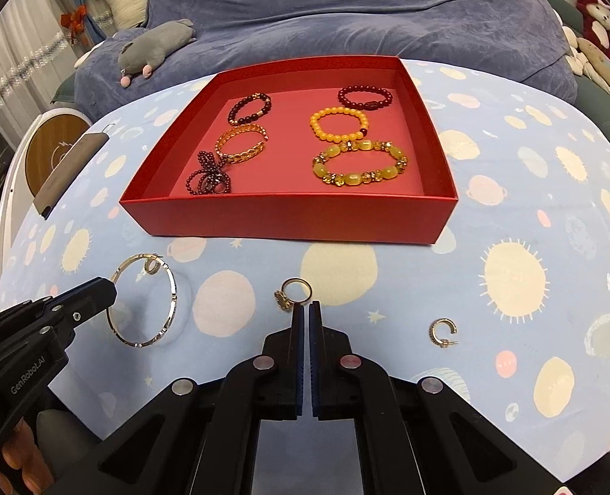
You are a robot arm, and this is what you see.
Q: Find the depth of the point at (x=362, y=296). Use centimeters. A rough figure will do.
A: 16 cm
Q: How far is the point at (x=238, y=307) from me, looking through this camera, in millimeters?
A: 168 mm
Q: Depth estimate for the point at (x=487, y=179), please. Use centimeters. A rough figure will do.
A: 19 cm
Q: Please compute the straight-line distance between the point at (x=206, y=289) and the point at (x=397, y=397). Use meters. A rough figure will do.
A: 0.15 m
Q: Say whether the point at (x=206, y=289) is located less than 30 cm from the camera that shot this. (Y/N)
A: Y
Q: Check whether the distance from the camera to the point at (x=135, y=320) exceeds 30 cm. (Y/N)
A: N
